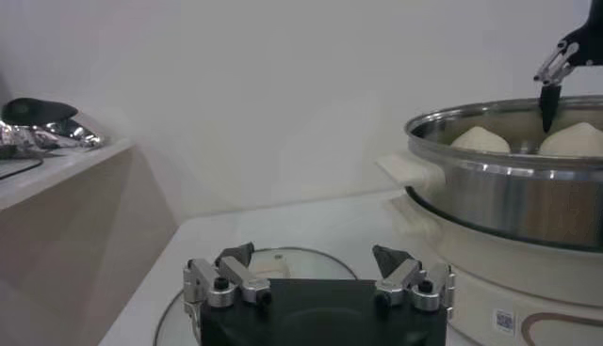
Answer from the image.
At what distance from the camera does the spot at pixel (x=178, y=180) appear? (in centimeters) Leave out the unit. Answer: 69.7
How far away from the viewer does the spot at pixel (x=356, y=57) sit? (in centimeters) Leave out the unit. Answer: 62.3
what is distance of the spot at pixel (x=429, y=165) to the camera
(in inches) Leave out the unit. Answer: 11.8
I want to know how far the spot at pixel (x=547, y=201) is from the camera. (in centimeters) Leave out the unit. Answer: 23.0
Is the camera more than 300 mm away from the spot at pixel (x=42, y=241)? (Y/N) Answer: Y.
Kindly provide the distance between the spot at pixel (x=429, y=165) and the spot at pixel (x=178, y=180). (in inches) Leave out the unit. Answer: 22.3
